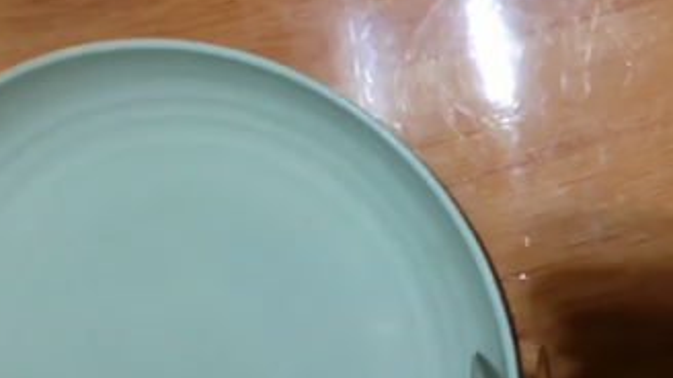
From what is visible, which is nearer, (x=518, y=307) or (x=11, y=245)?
(x=518, y=307)

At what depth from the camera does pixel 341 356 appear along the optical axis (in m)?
0.269

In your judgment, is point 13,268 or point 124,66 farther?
point 13,268

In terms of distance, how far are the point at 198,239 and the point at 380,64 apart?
74mm

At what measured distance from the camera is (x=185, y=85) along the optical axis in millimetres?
263

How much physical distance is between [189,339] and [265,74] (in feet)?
0.278

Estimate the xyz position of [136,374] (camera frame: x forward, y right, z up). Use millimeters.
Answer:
(282, -61, -56)

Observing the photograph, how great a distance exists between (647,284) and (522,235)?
37 mm

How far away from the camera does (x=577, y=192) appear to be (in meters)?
0.260

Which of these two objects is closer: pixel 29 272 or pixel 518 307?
pixel 518 307

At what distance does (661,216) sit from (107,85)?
0.159 meters

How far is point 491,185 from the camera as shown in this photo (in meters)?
0.264

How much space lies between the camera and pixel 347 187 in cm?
26.3

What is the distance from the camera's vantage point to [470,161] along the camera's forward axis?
265mm

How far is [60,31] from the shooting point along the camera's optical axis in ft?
0.943

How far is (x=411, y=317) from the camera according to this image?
10.36 inches

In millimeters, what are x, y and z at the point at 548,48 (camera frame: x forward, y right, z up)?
(260, 59, 39)

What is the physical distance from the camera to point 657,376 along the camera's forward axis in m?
0.256

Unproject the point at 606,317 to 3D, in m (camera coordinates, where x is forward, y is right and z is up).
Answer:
(0.259, 0.076, -0.036)

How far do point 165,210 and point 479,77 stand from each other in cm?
10.0

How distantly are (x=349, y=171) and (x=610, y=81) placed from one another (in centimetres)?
7.6
